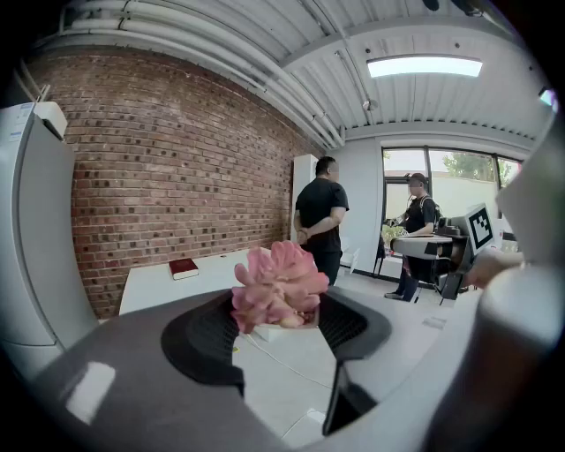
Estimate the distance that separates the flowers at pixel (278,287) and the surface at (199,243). about 1.151 meters
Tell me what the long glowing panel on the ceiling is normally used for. Lighting the room
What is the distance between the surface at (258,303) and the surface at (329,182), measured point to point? about 1.118 meters
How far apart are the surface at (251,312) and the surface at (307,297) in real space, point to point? about 0.037 meters
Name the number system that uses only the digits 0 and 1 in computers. Binary
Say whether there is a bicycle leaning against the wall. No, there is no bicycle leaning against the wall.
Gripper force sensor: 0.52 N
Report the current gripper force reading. 0.52 N
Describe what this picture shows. A gripper is at a pink, flower-like object in a room with a brick wall, a white table and two people standing in the background.
